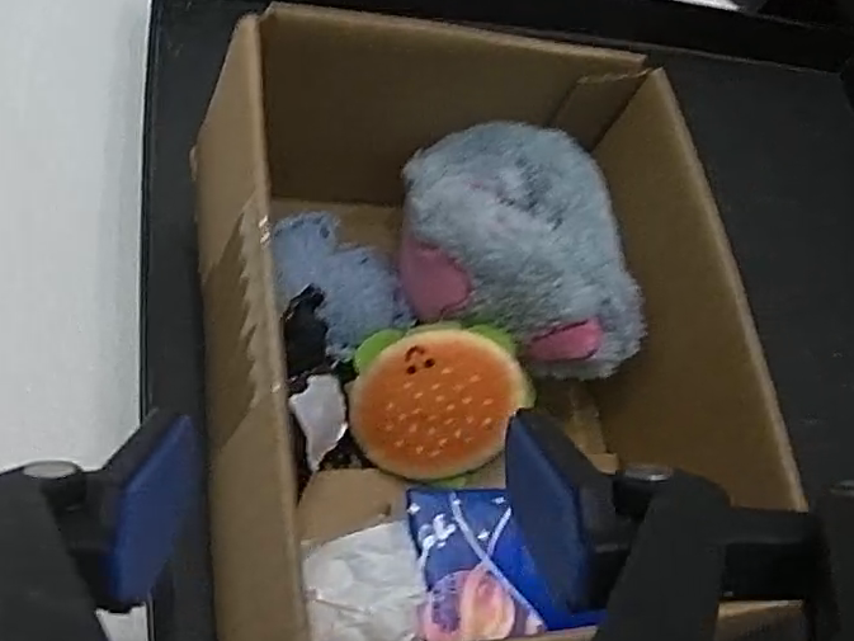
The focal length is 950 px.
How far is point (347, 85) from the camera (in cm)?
32.8
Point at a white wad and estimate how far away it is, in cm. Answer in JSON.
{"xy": [363, 578], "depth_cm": 25.9}
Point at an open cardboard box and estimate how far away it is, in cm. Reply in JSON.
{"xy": [712, 273], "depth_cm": 29.6}
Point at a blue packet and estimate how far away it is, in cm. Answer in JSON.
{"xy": [477, 559], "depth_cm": 27.9}
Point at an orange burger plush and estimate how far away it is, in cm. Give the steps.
Pixel: (439, 400)
Edge pixels: (348, 407), (533, 397)
Apparent size = √((533 − 348)² + (407 − 397)²) = 185 px
Physical size ≈ 6.1 cm
Distance from the camera = focal length × physical size / apparent size = 950 × 6.1 / 185 = 31.3 cm
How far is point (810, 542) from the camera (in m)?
0.086
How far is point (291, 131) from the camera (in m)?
0.343
